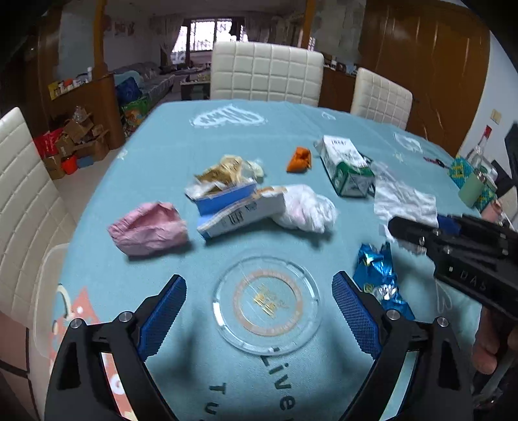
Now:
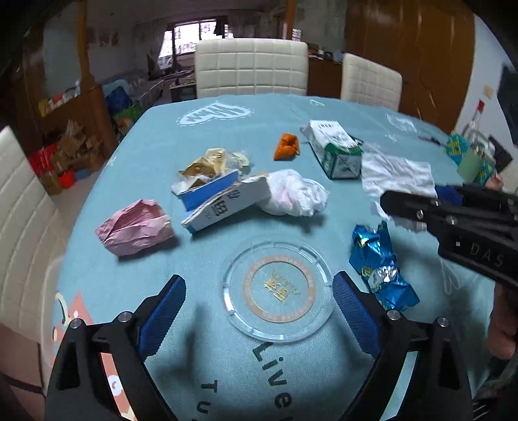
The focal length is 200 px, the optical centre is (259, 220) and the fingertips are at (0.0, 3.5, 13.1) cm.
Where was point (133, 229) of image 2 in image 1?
[148, 230]
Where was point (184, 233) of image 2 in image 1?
[198, 239]
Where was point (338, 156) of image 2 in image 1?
[349, 175]
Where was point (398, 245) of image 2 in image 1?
[399, 265]
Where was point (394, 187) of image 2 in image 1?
[402, 213]
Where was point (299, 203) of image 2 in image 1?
[312, 219]
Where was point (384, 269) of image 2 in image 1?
[384, 287]
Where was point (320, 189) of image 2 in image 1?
[332, 208]
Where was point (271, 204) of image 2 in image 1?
[284, 218]
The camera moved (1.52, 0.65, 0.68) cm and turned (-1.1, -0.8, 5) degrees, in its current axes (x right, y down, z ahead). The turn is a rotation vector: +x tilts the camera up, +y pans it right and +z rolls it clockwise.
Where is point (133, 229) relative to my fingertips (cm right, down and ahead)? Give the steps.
Match in image 1: (148, 230)
Lens distortion: too large to triangulate
Depth by eye ≈ 14.0 cm
Right of the camera ≈ -10.3 cm
Down from the camera ≈ 0.7 cm
Offset = (right, down, depth) - fingertips = (-10.3, 0.7, 14.0) - (0.0, 3.5, 13.1) = (-10.3, -2.8, 0.9) cm
Would the fingertips close on that exact spot? no
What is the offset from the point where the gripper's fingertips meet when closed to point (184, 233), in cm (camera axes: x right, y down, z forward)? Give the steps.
Match in image 1: (198, 239)
Lens distortion: too large to triangulate
Depth by eye ≈ 17.6 cm
Right of the camera ≈ -6.9 cm
Down from the camera ≈ 1.3 cm
Offset = (right, down, depth) - fingertips = (-6.9, 1.3, 17.6) - (0.0, 3.5, 13.1) = (-6.9, -2.2, 4.5) cm
Would the fingertips close on that exact spot? no
